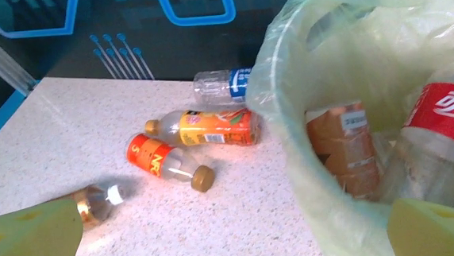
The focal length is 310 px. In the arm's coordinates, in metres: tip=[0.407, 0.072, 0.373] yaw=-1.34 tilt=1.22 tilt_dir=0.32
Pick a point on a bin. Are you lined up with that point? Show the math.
Bin: pixel (291, 64)
Going straight down, the gripper lands: below the image
Error right in the image ~ 0.029 m
Error up in the image ~ 0.139 m
Image right, in the arm's axes = (cos(yaw), sin(yaw)) = (cos(-1.34), sin(-1.34)) = (0.229, -0.973)
Image up, in the arm's axes = (-sin(yaw), cos(yaw)) = (0.973, 0.229)
Move = error right * image right + error up * image up = 0.029 * (0.229, -0.973) + 0.139 * (0.973, 0.229) = (0.142, 0.004) m
Target = tip + move = (0.407, 0.072) + (0.142, 0.004) = (0.549, 0.076) m
Distance to move = sqrt(0.142**2 + 0.004**2) = 0.142 m
Lined up (within 0.02 m)? 0.142 >= 0.02, so no
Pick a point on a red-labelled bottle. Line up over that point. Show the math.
Red-labelled bottle: pixel (450, 116)
Going straight down, the gripper lands: below the image
Error right in the image ~ 0.144 m
Error up in the image ~ 0.117 m
Image right, in the arm's axes = (cos(yaw), sin(yaw)) = (cos(-1.34), sin(-1.34)) = (0.229, -0.973)
Image up, in the arm's axes = (-sin(yaw), cos(yaw)) = (0.973, 0.229)
Move = error right * image right + error up * image up = 0.144 * (0.229, -0.973) + 0.117 * (0.973, 0.229) = (0.147, -0.113) m
Target = tip + move = (0.407, 0.072) + (0.147, -0.113) = (0.554, -0.041) m
Distance to move = sqrt(0.147**2 + (-0.113)**2) = 0.185 m
Already lined up (within 0.02 m)? 0.185 >= 0.02, so no
